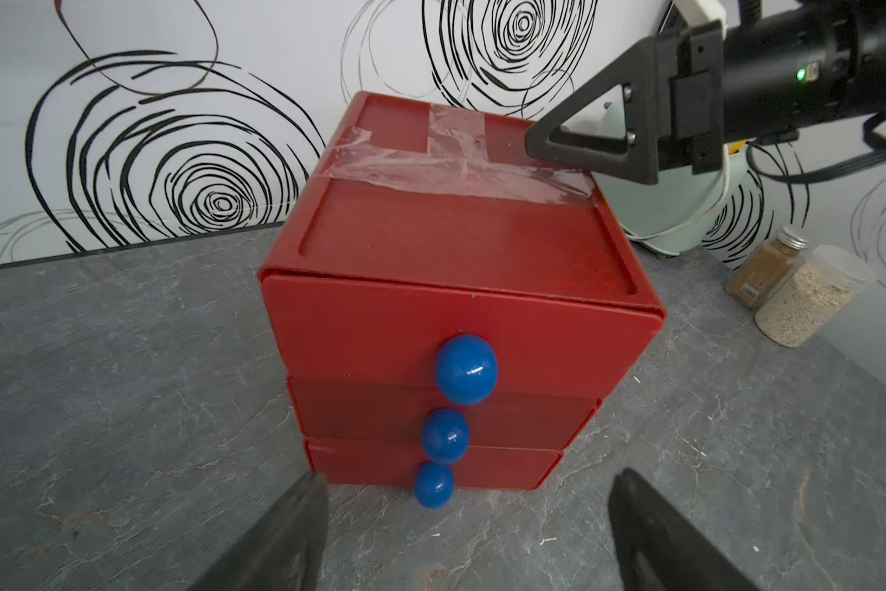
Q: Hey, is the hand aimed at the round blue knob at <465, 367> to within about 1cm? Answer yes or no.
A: No
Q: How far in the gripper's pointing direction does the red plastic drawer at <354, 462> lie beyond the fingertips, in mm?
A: 125mm
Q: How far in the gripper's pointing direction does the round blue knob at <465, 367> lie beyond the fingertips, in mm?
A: 70mm
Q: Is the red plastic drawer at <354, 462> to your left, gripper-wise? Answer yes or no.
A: Yes
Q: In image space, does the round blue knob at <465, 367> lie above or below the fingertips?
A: Above
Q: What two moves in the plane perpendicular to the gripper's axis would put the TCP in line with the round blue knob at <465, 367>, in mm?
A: 1mm left and 23mm down
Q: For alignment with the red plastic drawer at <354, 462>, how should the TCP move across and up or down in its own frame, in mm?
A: 83mm left and 152mm down
